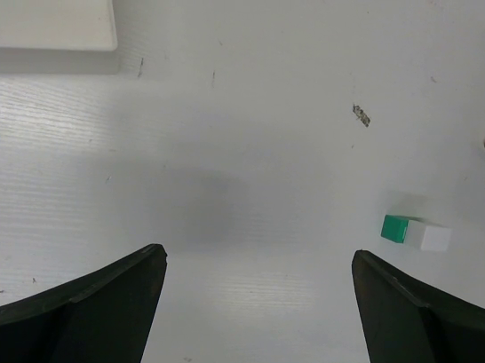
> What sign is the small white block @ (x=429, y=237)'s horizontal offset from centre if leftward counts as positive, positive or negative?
negative
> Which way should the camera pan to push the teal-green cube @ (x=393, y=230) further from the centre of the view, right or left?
left
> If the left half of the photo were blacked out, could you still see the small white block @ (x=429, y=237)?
yes
